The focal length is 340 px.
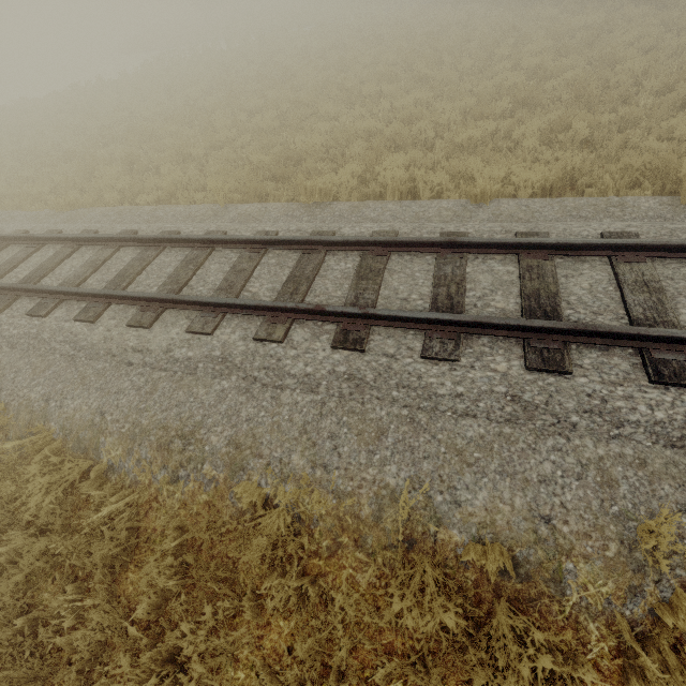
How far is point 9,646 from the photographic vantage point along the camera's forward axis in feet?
10.2

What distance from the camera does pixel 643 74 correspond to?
8.78 meters

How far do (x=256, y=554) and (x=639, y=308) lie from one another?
465 cm

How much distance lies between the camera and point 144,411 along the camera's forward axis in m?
4.25

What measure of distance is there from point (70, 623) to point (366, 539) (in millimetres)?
2860

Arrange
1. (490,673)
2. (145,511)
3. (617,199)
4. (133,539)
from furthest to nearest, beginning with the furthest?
1. (617,199)
2. (145,511)
3. (133,539)
4. (490,673)

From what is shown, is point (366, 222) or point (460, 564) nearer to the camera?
point (460, 564)

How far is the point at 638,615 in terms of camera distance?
2.62 metres

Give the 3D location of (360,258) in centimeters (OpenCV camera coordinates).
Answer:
(27, -128, 522)

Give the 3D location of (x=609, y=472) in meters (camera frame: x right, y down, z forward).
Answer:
(2.32, 1.13, 2.99)

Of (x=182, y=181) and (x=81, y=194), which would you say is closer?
(x=182, y=181)

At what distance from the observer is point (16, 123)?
58.6 ft

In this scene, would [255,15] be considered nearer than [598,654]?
No

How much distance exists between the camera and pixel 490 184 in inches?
233

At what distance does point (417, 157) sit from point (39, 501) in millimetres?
9042

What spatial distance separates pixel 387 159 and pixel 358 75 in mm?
8988

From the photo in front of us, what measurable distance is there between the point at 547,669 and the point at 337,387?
2.79m

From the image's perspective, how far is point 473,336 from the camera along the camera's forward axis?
4004 mm

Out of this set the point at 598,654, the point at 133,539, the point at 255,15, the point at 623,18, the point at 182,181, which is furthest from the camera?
the point at 255,15

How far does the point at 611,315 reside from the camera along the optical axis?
3.88 m

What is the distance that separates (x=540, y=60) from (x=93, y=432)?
15.0 meters

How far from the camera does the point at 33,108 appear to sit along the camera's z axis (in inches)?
787
